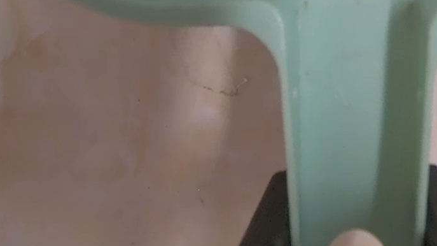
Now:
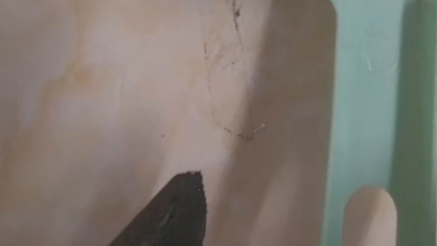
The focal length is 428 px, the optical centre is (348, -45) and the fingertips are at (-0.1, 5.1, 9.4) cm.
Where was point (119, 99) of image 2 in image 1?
[81, 68]
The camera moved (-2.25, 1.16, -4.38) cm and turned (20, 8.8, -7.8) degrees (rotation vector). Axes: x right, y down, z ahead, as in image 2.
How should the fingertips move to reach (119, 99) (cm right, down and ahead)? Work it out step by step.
Match in image 1: (81, 68)
Lens distortion: small
Without the rotation = (81, 68) rotated by (-20, -8.8, 7.8) degrees = (-111, 224)
Shift in x = -111 - 119 = -230 px
Pixels from centre = -111 - 348 = -459 px
Depth = (focal length * move right - pixels from centre * move ahead) / shift = (428 * (-2.25) - (-459) * (-4.38)) / (-230) = (-963 - 2010.42) / (-230) = -2973.42 / (-230) = 12.9 cm
Right of the camera ~ -6.9 cm
Down from the camera ~ 4.1 cm
Offset = (right, down, depth) - fingertips = (-6.9, 4.1, 12.9) - (-0.1, 5.1, 9.4) = (-6.8, -1.0, 3.5) cm
Between the fingers? no
